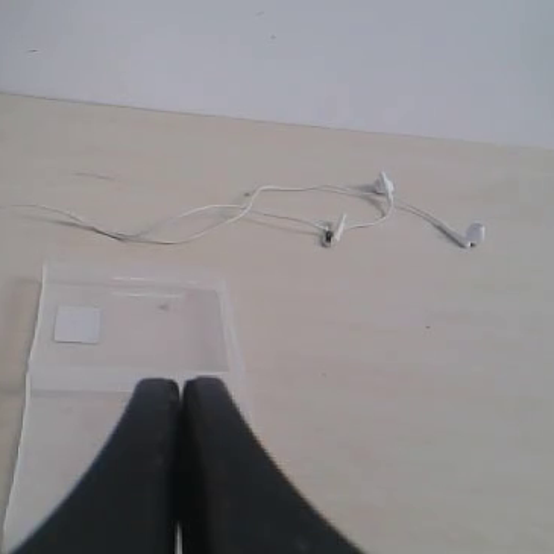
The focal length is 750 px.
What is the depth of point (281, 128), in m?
0.696
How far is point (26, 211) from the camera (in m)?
0.524
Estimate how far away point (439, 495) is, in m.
0.359
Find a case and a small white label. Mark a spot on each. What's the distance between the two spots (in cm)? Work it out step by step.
Case: at (135, 330), depth ~ 43.0 cm
Small white label: at (76, 324), depth ~ 42.9 cm
Offset in the image plane ~ 3.4 cm
Depth offset = 43.0 - 42.9 = 0.1 cm
Straight-line distance = sqrt(offset in the image plane**2 + depth offset**2) = sqrt(3.4**2 + 0.1**2) = 3.4 cm
